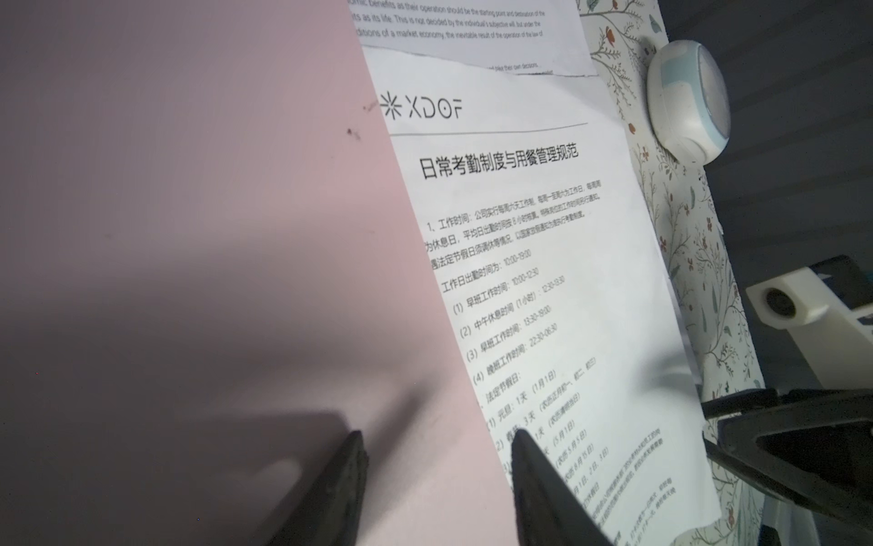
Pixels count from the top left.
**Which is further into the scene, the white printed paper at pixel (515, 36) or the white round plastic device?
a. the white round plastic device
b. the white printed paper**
a

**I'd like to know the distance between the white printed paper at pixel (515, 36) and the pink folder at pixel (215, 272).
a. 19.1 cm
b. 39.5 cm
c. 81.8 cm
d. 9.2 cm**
a

